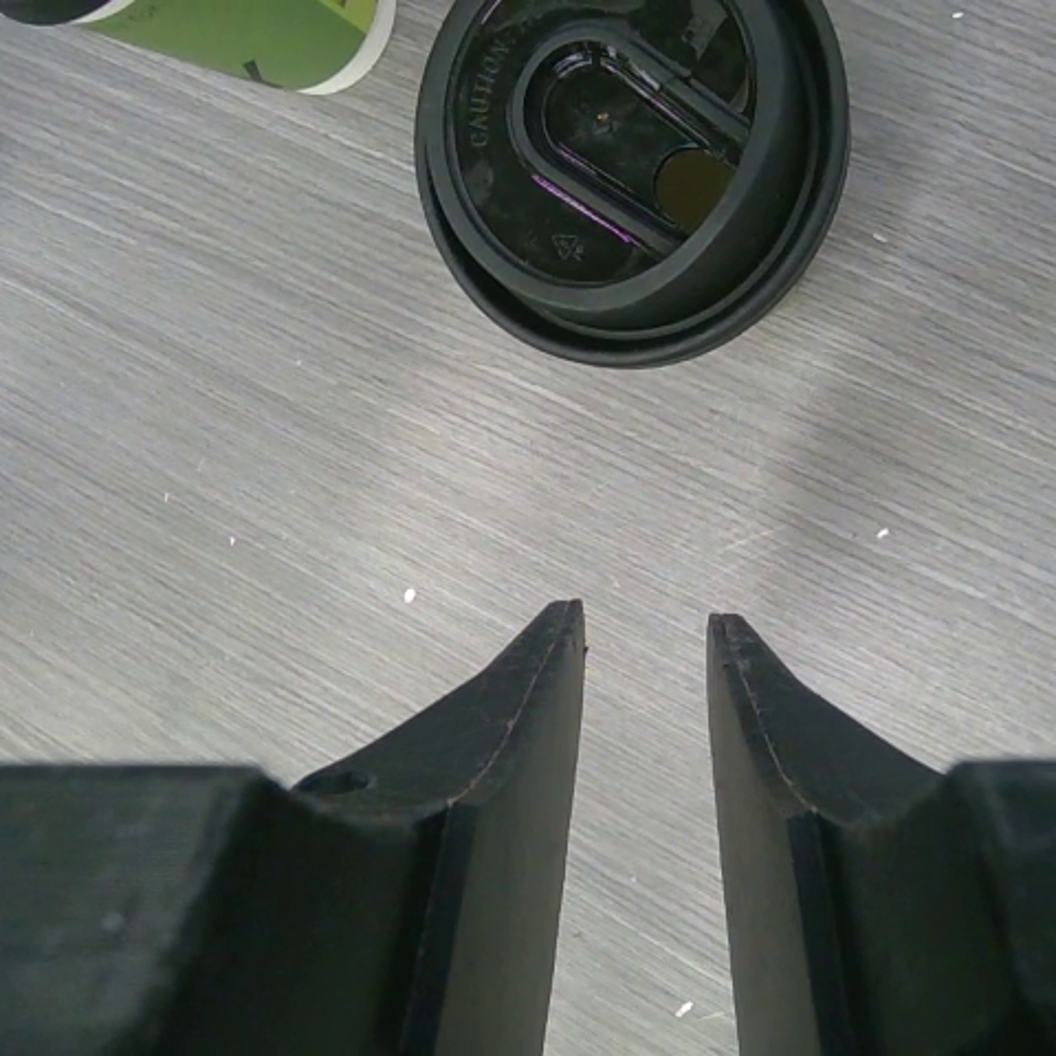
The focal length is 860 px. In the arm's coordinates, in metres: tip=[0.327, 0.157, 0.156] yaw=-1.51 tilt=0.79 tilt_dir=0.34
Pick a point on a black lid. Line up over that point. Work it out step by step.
Black lid: pixel (632, 159)
Spot straight below the gripper: (759, 534)
Offset right in the picture ≈ -0.009 m
Offset up in the picture ≈ 0.085 m
Picture right, in the arm's axes = (cos(yaw), sin(yaw)) = (cos(-1.51), sin(-1.51)) = (0.061, -0.998)
Picture up, in the arm's axes = (-sin(yaw), cos(yaw)) = (0.998, 0.061)
Move = offset right * picture right + offset up * picture up = -0.009 * (0.061, -0.998) + 0.085 * (0.998, 0.061) = (0.084, 0.014) m
Target = tip + move = (0.327, 0.157) + (0.084, 0.014) = (0.411, 0.171) m
Length of the move = sqrt(0.084^2 + 0.014^2) = 0.085 m
Lined up before the move (within 0.02 m)? 0.085 >= 0.02, so no
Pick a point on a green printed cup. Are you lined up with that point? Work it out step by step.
Green printed cup: pixel (298, 45)
Spot straight below the gripper: (759, 534)
Offset right in the picture ≈ -0.135 m
Offset up in the picture ≈ 0.146 m
Picture right, in the arm's axes = (cos(yaw), sin(yaw)) = (cos(-1.51), sin(-1.51)) = (0.061, -0.998)
Picture up, in the arm's axes = (-sin(yaw), cos(yaw)) = (0.998, 0.061)
Move = offset right * picture right + offset up * picture up = -0.135 * (0.061, -0.998) + 0.146 * (0.998, 0.061) = (0.137, 0.144) m
Target = tip + move = (0.327, 0.157) + (0.137, 0.144) = (0.464, 0.301) m
Length of the move = sqrt(0.137^2 + 0.144^2) = 0.199 m
Lined up (within 0.02 m)? 0.199 >= 0.02, so no
